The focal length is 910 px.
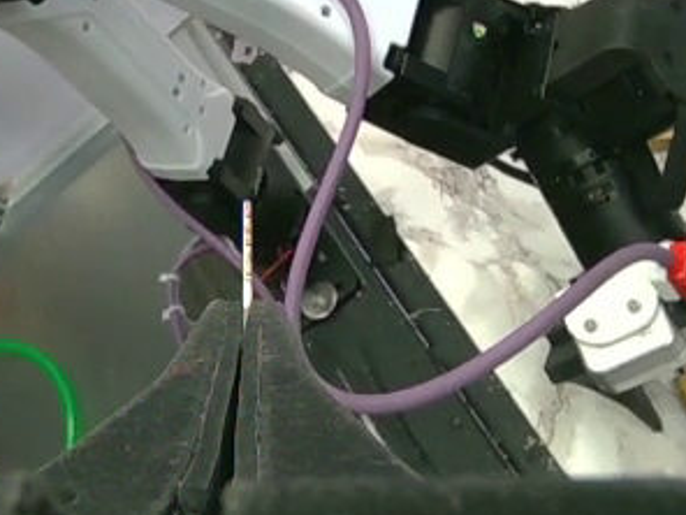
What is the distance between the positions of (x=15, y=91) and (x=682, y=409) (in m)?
0.663

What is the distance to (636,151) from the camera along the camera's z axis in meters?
0.448

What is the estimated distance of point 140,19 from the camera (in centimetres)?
50.5

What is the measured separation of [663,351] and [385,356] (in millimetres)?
285

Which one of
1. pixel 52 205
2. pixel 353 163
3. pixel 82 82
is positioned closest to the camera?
pixel 82 82

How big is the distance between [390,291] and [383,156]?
11.6 centimetres

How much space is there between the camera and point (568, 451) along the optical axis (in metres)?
0.569

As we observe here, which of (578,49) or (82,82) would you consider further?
(82,82)

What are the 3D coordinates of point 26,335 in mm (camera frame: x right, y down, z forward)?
(-294, 72, 832)

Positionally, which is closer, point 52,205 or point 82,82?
point 82,82

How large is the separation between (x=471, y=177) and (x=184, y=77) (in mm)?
237

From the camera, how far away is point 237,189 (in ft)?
2.018

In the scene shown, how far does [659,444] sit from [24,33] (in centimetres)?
42.6

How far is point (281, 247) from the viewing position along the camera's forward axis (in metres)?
0.713

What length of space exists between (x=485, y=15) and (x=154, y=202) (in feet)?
1.495

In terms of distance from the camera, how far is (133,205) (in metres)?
0.836

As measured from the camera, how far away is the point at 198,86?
568 millimetres

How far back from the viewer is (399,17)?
420 mm

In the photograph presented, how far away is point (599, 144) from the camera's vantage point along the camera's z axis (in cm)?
43.9

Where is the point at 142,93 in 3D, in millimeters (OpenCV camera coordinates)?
(-118, -96, 523)

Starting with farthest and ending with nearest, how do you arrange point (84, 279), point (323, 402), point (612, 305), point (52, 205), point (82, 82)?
1. point (52, 205)
2. point (84, 279)
3. point (82, 82)
4. point (612, 305)
5. point (323, 402)

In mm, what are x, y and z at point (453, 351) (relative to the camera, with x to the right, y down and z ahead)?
(74, 63, 635)
